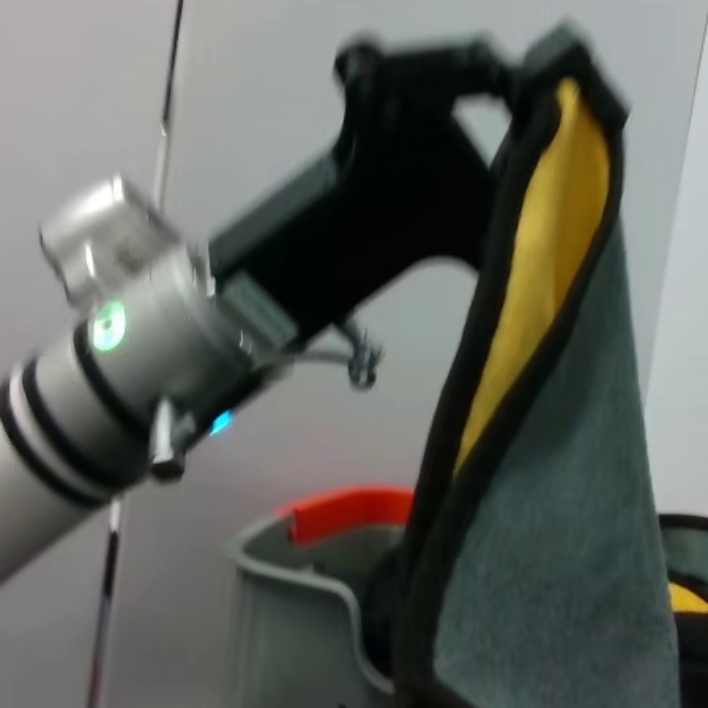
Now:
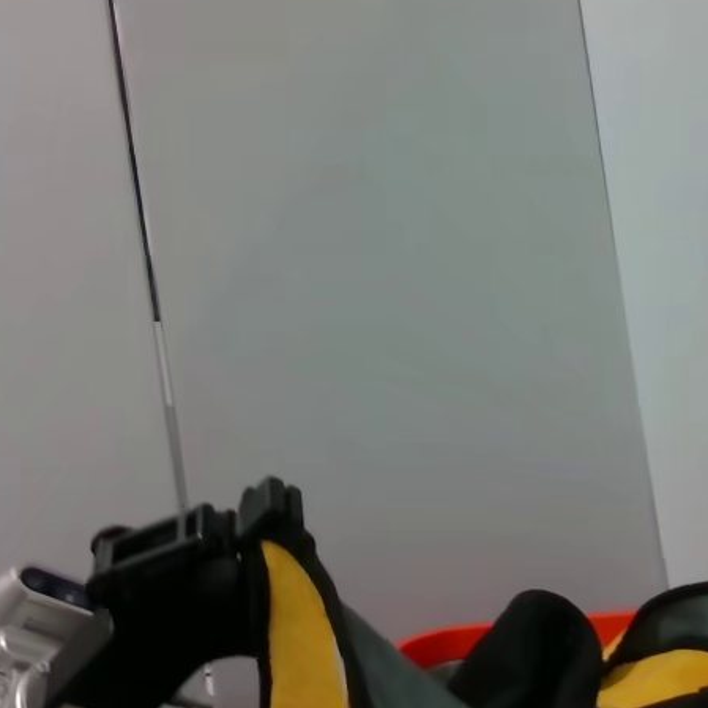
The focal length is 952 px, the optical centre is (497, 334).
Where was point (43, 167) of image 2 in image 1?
out of view
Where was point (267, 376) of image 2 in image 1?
[277, 160]
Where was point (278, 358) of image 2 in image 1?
[295, 145]
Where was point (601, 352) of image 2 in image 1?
[634, 256]
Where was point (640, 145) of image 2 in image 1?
out of view
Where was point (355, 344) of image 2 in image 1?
hidden
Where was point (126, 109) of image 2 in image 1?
out of view
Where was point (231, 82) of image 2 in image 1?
out of view
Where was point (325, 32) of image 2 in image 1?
out of view
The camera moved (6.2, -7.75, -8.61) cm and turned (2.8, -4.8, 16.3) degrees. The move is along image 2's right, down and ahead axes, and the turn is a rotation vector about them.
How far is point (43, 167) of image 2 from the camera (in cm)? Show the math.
Match in image 1: out of view, so can't triangulate
Depth ≈ 69.6 cm
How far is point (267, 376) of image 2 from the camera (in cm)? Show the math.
Match in image 1: (277, 160)
Lens distortion: small
Corrected for the turn = (277, 160) rotated by (-2.8, 4.8, -16.3) degrees = (327, 265)
Shift in y = 265 - 376 = -111 px
Pixels from centre = 265 - 334 = -69 px
Depth = (focal length * move down - pixels from centre * move ahead) / shift = (952 * (-7.75) - (-69) * (-8.61)) / (-111) = (-7378 - 594.09) / (-111) = -7972.09 / (-111) = 71.8 cm
